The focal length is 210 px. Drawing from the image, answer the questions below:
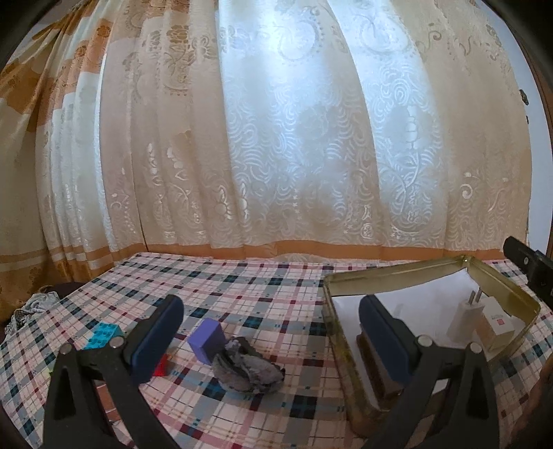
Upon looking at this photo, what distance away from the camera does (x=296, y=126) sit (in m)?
0.367

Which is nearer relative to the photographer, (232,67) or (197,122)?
(232,67)

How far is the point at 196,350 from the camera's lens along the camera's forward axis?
0.591 feet

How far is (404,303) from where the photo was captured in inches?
9.47

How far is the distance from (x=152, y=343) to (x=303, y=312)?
9.12 inches

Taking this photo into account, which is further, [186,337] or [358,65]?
[358,65]

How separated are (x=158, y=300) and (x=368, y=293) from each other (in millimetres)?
332

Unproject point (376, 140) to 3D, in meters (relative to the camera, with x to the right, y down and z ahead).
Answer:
(0.187, -0.170, 0.310)

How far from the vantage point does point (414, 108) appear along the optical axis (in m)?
0.252

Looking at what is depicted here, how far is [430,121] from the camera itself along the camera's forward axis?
0.816 ft

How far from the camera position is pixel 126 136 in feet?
1.373

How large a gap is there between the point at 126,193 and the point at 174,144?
0.686 ft

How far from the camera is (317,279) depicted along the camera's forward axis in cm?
34.9

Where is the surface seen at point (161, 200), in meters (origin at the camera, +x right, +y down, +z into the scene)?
(-0.265, -0.089, 0.465)

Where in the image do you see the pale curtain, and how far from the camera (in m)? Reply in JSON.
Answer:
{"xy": [294, 138], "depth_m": 0.377}

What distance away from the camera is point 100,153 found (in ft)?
1.367

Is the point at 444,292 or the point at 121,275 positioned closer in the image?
the point at 444,292

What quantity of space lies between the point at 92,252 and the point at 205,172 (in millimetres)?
530
